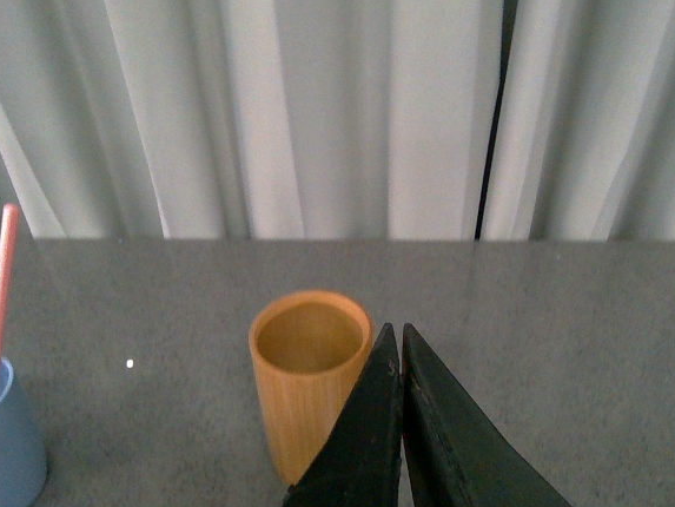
my fingertips and the blue cup: how far apart?
A. 33 cm B. 139 cm C. 68 cm D. 16 cm
A.
